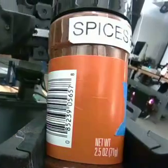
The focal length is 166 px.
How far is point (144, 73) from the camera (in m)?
3.397
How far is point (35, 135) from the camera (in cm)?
7.2
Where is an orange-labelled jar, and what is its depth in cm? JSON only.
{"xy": [87, 87], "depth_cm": 7.6}
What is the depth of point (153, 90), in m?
3.207
